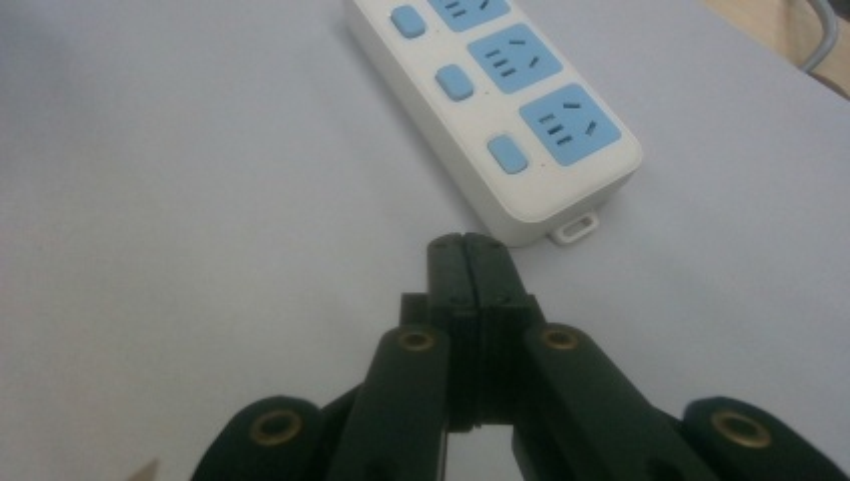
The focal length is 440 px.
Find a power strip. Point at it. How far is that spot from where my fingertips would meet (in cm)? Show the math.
Where the fingertips would meet: at (458, 265), depth ≈ 11.2 cm
Power strip: at (536, 147), depth ≈ 18.3 cm
Forward = object depth - fingertip depth = 18.3 - 11.2 = 7.1 cm
Right of the fingertips ≈ 3.8 cm
Down from the fingertips ≈ -4.6 cm
Total distance = √(forward² + right² + down²) = √(7.1² + 3.8² + (-4.6)²) = 9.3 cm
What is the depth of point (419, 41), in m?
0.203
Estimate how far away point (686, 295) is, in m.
0.193
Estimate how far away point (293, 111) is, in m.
0.220
